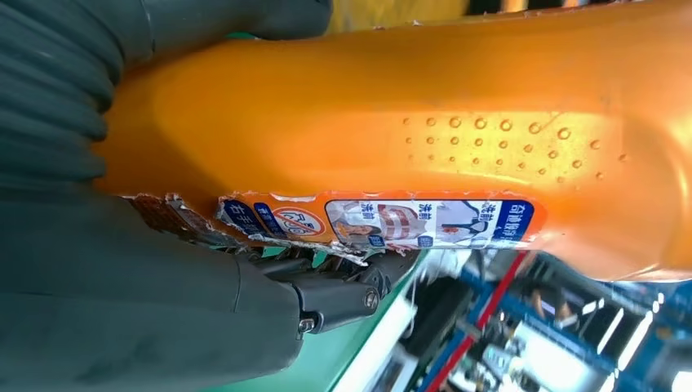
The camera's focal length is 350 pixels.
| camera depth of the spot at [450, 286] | 878 mm |
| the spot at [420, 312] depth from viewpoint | 863 mm |
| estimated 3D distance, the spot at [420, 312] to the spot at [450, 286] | 102 mm |
